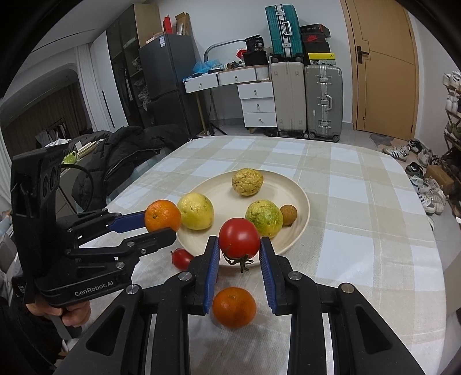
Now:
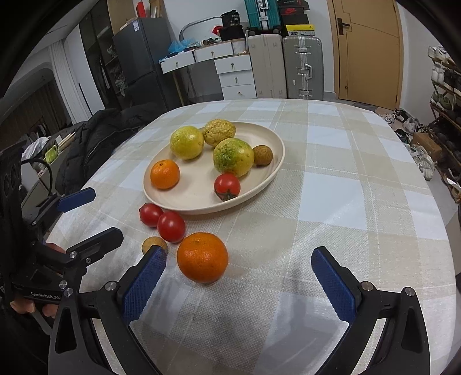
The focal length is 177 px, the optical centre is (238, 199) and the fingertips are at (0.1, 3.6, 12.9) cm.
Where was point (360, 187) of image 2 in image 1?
[372, 245]
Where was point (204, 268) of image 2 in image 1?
[237, 318]
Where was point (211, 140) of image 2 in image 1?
[241, 189]
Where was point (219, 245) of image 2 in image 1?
[250, 299]
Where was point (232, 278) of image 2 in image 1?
[256, 324]
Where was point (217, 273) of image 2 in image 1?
[245, 321]
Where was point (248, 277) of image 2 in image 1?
[270, 324]
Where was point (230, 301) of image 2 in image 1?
[254, 342]
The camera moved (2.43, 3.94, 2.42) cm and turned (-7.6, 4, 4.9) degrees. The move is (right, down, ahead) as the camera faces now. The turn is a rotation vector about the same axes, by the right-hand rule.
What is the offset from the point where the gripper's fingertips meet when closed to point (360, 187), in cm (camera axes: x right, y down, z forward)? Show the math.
Match in image 1: (372, 245)
Lens distortion: too large to triangulate
Depth by eye ≈ 19.5 cm
Right of the camera ≈ 16.2 cm
Down from the camera ≈ -1.6 cm
Offset = (right, down, depth) - fingertips = (16.2, -1.6, 19.5) - (0.1, 3.6, 12.9) = (16.1, -5.2, 6.6) cm
Is that point where the fingertips would close? no
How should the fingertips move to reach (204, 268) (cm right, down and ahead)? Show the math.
Match in image 1: (237, 318)
Lens distortion: too large to triangulate
Depth by eye ≈ 13.0 cm
Right of the camera ≈ -2.7 cm
Down from the camera ≈ 5.4 cm
Offset = (right, down, depth) - fingertips = (-2.7, 5.4, 13.0) - (0.1, 3.6, 12.9) = (-2.8, 1.8, 0.1) cm
Is that point where the fingertips would close? maybe
